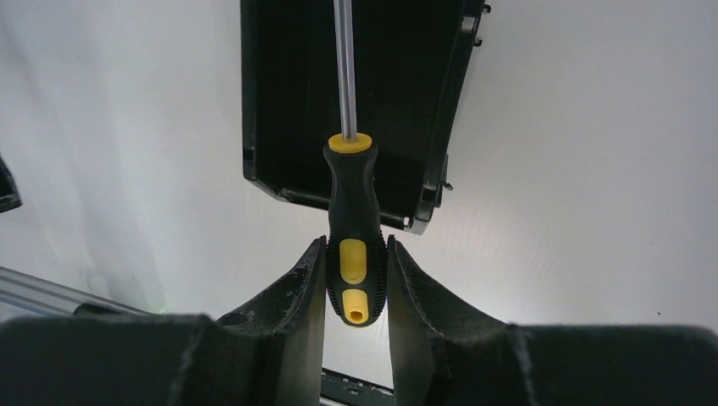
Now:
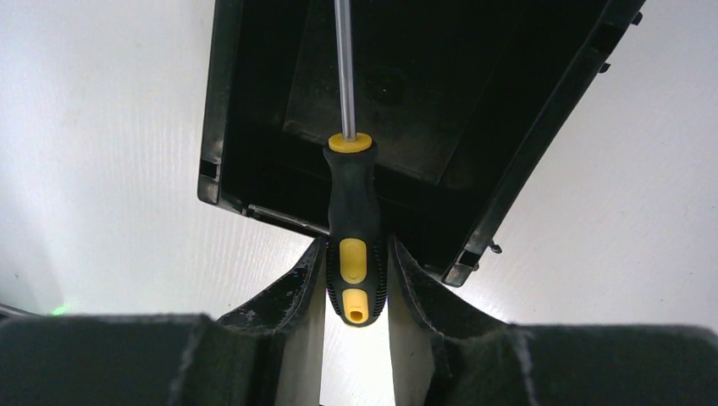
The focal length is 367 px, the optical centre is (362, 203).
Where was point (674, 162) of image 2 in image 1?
[615, 114]
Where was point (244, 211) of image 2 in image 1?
[279, 192]
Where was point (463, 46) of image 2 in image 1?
[421, 51]
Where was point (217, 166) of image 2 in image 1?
[253, 152]
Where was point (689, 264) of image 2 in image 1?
[665, 205]
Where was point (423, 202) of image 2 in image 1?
[417, 177]
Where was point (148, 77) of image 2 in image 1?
[213, 112]
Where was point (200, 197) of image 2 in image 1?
[245, 177]
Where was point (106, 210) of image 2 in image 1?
[190, 217]
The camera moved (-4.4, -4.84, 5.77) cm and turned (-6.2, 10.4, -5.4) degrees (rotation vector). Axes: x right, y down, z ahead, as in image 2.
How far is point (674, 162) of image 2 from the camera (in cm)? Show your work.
Same point in image 1: (615, 114)
Lens distortion: small
Corrected for the turn = (615, 114) rotated by (6.2, -10.4, 5.4) degrees = (540, 102)
Parallax in x = 540 − 674 = -134 px
Pixels from centre = 540 − 362 = 178 px
Depth = (focal length × move right − pixels from centre × move ahead) ÷ parallax = (367 × (-4.4) − 178 × 5.77) ÷ (-134) = (-1614.8 − 1027.06) ÷ (-134) = -2641.86 ÷ (-134) = 19.7 cm
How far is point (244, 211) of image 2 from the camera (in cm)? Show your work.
Same point in image 1: (279, 192)
Lens distortion: small
Corrected for the turn = (279, 192) rotated by (6.2, -10.4, 5.4) degrees = (207, 138)
Parallax in y = 138 − 211 = -73 px
Pixels from centre = 138 − 203 = -65 px
Depth = (focal length × move down − pixels from centre × move ahead) ÷ parallax = (367 × (-4.84) − (-65) × 5.77) ÷ (-73) = (-1776.28 − (-375.05)) ÷ (-73) = -1401.23 ÷ (-73) = 19.2 cm
